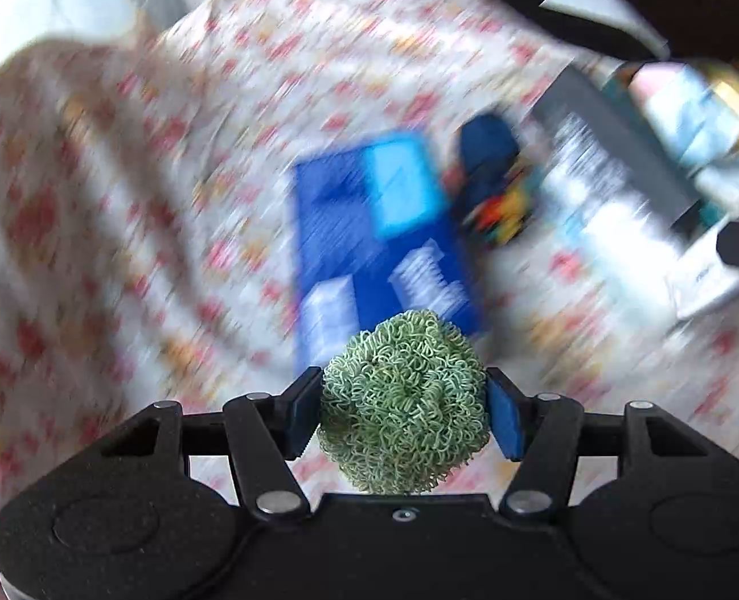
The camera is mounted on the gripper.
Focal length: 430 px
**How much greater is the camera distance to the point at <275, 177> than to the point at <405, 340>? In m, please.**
approx. 0.218m

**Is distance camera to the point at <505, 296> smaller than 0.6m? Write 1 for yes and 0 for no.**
1

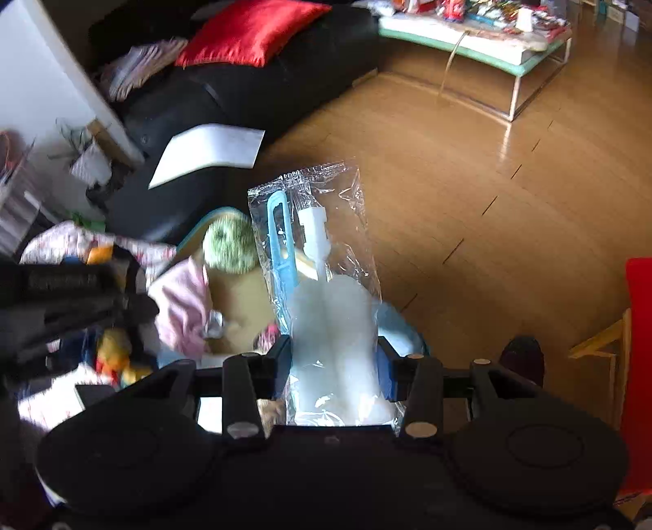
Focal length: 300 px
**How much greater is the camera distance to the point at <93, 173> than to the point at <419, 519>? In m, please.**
approx. 0.685m

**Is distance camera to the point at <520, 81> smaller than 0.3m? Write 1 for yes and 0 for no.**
0

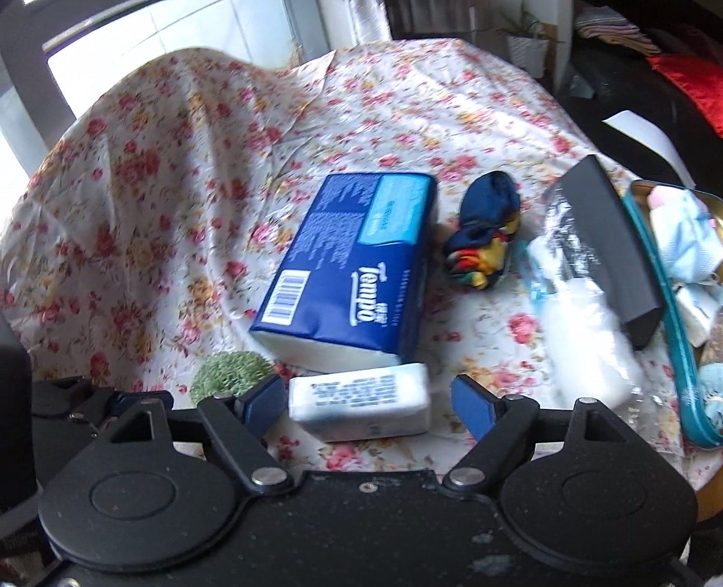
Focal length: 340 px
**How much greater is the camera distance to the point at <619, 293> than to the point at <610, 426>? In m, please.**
approx. 0.110m

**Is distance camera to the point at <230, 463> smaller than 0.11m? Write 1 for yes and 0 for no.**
1

